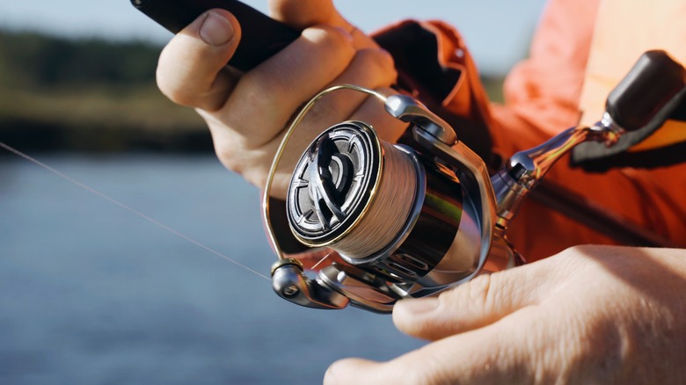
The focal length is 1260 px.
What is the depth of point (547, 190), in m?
0.554
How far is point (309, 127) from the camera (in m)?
0.480
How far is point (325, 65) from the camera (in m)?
0.464
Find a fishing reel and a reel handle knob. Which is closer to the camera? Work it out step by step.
Fishing reel: pixel (425, 199), depth ~ 40.5 cm
Reel handle knob: pixel (645, 90), depth ~ 47.4 cm
Depths: 40.5 < 47.4
Answer: fishing reel
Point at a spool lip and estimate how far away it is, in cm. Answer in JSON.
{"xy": [334, 183], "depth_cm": 39.3}
